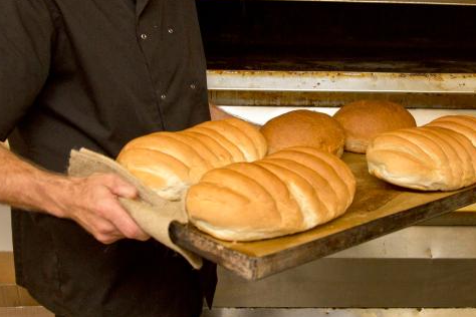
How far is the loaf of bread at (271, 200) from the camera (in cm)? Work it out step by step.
Endpoints: (188, 219), (354, 174)
Physical span: about 28.1 cm
Apparent span = sqrt((354 - 188)^2 + (219 - 174)^2) = 172 px
Focal length: about 710 px
Depth = focal length * physical span / apparent span = 710 * 28.1 / 172 = 116.0 cm
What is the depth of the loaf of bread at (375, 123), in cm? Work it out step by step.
Endpoints: (344, 148), (411, 113)
Physical span: about 18.8 cm
Apparent span = sqrt((411 - 344)^2 + (148 - 113)^2) = 76 px
Depth = focal length * physical span / apparent span = 710 * 18.8 / 76 = 175.6 cm
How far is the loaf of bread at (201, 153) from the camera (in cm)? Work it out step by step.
Endpoints: (116, 162), (261, 130)
Physical span: about 26.8 cm
Apparent span = sqrt((261 - 116)^2 + (162 - 130)^2) = 148 px
Depth = focal length * physical span / apparent span = 710 * 26.8 / 148 = 128.6 cm
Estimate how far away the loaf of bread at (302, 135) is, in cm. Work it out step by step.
Endpoints: (261, 131), (344, 133)
Physical span: about 19.2 cm
Apparent span = sqrt((344 - 261)^2 + (133 - 131)^2) = 83 px
Depth = focal length * physical span / apparent span = 710 * 19.2 / 83 = 164.2 cm
